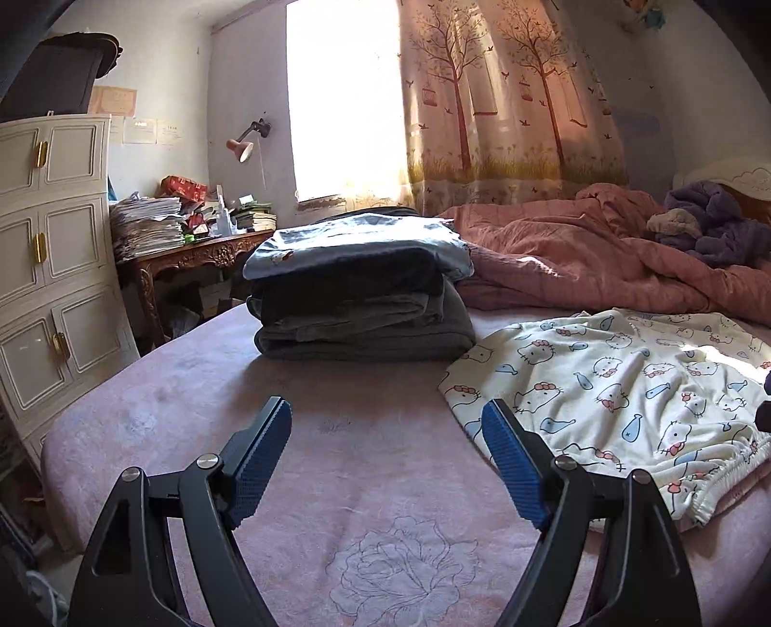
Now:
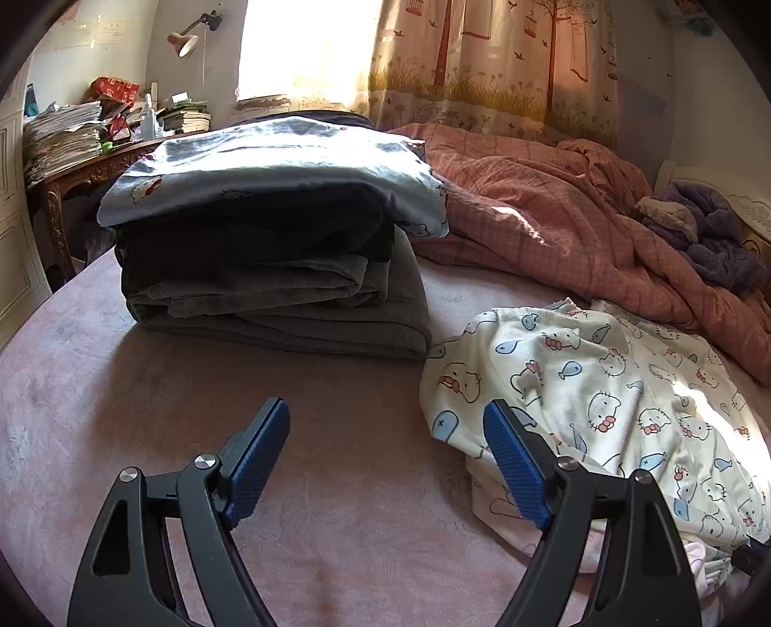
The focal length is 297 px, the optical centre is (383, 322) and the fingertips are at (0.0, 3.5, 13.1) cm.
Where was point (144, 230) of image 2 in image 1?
[275, 284]
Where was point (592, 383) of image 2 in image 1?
[597, 353]
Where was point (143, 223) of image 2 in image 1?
[278, 278]
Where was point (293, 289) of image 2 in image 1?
[385, 314]
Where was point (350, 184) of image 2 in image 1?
[411, 248]
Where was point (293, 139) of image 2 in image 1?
[370, 227]
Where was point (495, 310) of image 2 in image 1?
[520, 323]
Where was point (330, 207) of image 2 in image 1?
[402, 263]
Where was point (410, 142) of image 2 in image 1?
[444, 221]
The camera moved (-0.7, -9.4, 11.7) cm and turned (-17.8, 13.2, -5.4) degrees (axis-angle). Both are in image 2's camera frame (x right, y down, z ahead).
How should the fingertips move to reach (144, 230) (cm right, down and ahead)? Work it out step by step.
Match in image 1: (275, 284)
Lens distortion: too large to triangulate
Depth: about 16.9 cm
Right of the camera: about -19.0 cm
Down from the camera: about -7.2 cm
From the fingertips = (right, down, depth) - fingertips = (-19.0, -7.2, 16.9) - (0.0, 3.5, 13.1) = (-19.0, -10.7, 3.8) cm
Between the fingers? no
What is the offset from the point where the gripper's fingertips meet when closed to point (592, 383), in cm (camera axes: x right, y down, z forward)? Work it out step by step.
Match in image 1: (597, 353)
Lens distortion: large, but it has little effect on this depth
Without the rotation = (597, 353) rotated by (17.8, -13.2, 5.4) degrees = (508, 276)
Disparity in y = 276 - 383 = -107 px
Pixels from centre = 276 - 322 = -46 px
Depth = (focal length * move down - pixels from centre * move ahead) / disparity = (297 * (-9.4) - (-46) * 11.7) / (-107) = (-2791.8 - (-538.2)) / (-107) = -2253.6 / (-107) = 21.1 cm
Right of the camera: about 18.5 cm
Down from the camera: about 5.4 cm
From the fingertips = (right, down, depth) - fingertips = (18.5, 5.4, 21.1) - (0.0, 3.5, 13.1) = (18.5, 1.9, 8.0) cm
Between the fingers? no
